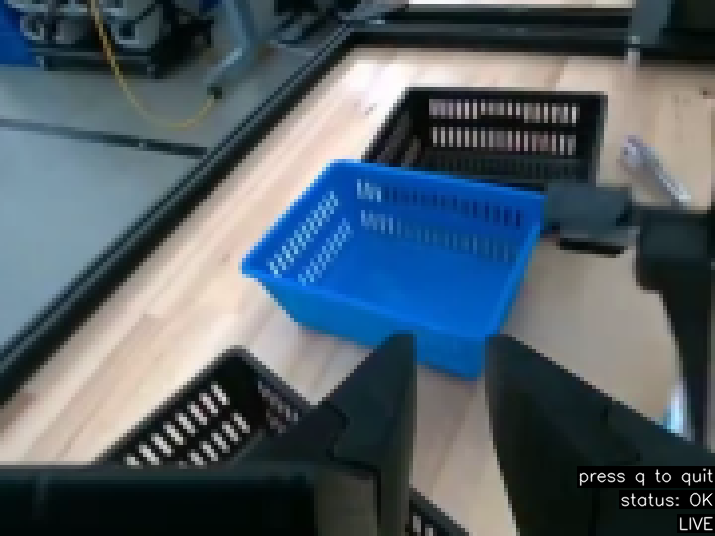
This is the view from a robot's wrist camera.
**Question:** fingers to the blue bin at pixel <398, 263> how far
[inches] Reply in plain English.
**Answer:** 10.5 inches from the fingertips.

